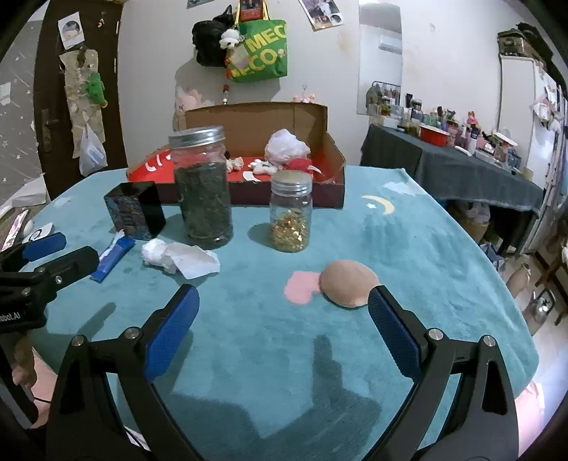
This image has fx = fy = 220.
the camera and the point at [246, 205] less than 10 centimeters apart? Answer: no
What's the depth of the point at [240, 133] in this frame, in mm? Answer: 496 millimeters
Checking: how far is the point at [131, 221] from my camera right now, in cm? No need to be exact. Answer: 23 centimeters
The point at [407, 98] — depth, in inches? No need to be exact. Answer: 42 inches
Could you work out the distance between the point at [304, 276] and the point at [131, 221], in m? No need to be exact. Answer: 0.22 meters
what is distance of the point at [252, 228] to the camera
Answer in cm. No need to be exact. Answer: 27 centimeters
